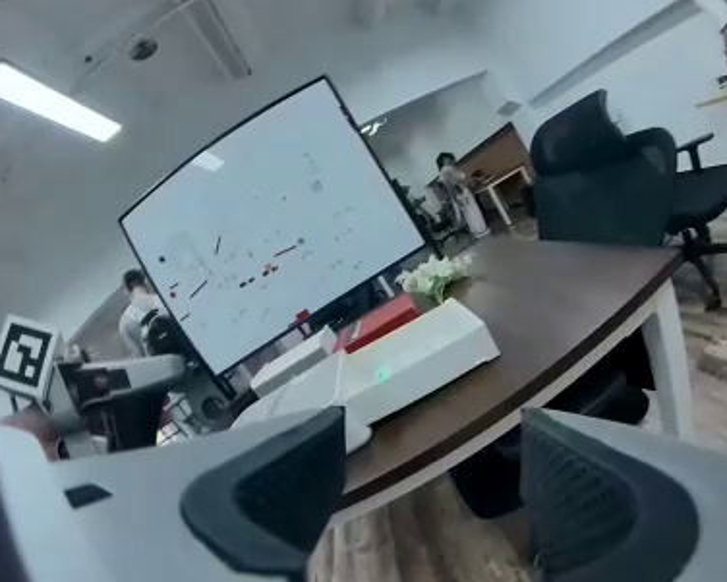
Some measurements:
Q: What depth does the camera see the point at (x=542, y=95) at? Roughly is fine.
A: The point at (x=542, y=95) has a depth from the camera of 2.6 m.
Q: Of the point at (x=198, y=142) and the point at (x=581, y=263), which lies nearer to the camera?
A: The nearer to the camera, of the point at (x=198, y=142) and the point at (x=581, y=263), is the point at (x=581, y=263).
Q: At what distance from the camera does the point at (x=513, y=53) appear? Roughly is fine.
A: As far as I can tell, the point at (x=513, y=53) is 2.5 m from the camera.
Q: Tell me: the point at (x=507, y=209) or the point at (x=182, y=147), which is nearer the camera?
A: Looking at the point at (x=507, y=209) and the point at (x=182, y=147), the camera sits closer to the point at (x=182, y=147).
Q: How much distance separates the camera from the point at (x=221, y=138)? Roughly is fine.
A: From the viewpoint of this photo, the point at (x=221, y=138) is 1.2 m away.
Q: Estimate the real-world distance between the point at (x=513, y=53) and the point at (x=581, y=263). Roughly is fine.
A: The Euclidean distance from the point at (x=513, y=53) to the point at (x=581, y=263) measures 3.7 m.
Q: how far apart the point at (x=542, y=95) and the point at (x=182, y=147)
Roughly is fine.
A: Measured point to point, the point at (x=542, y=95) and the point at (x=182, y=147) are 4.4 m apart.
